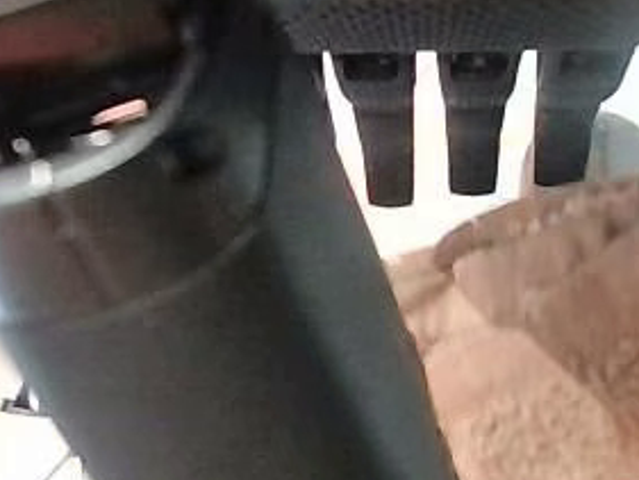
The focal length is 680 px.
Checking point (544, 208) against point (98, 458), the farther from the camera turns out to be point (544, 208).
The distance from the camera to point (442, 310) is 144 millimetres.
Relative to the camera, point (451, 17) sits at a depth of 67 millimetres.
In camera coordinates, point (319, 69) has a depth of 76 millimetres.
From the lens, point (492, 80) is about 115 millimetres away.
